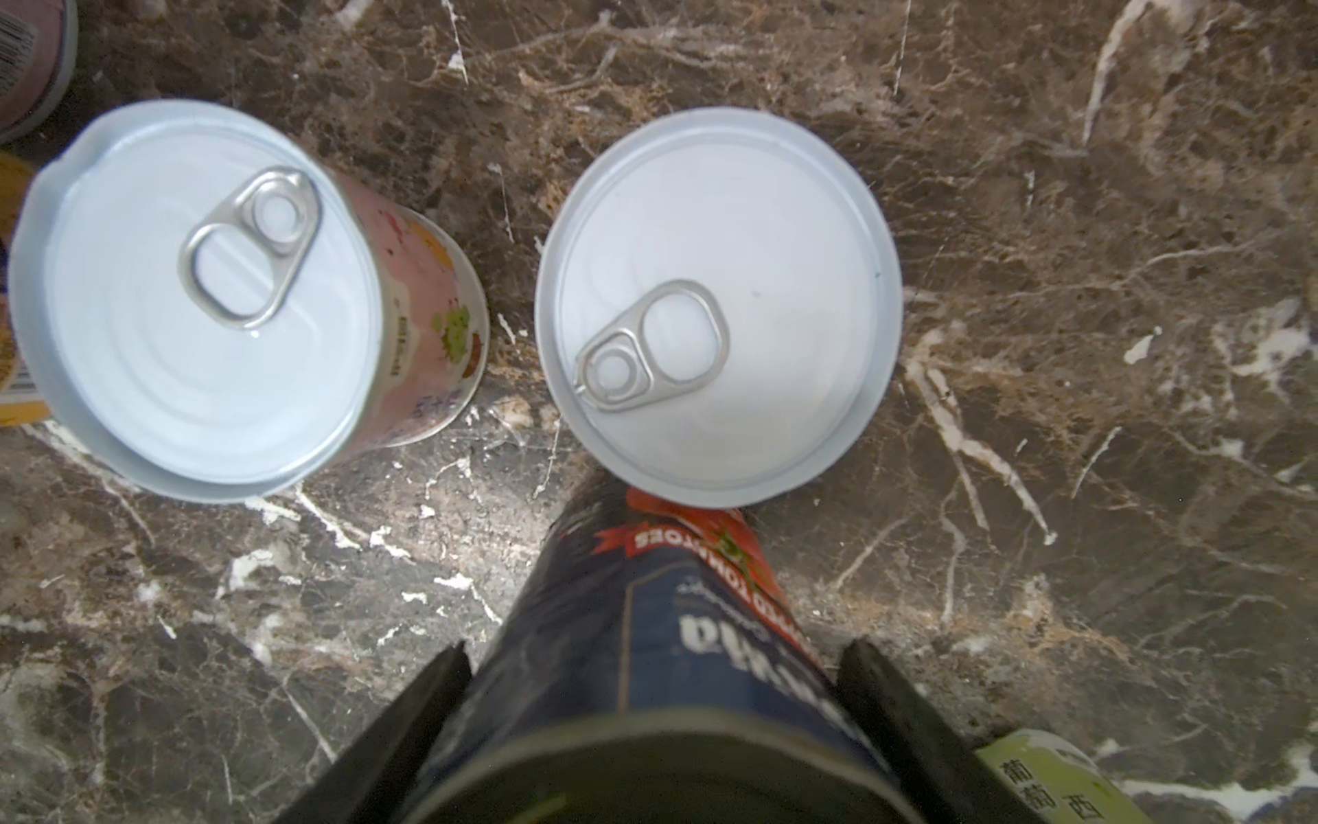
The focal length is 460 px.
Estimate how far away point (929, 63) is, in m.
0.148
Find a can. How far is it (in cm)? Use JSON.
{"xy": [254, 327], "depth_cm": 9.6}
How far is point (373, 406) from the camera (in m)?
0.101
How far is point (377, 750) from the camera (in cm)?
6.5
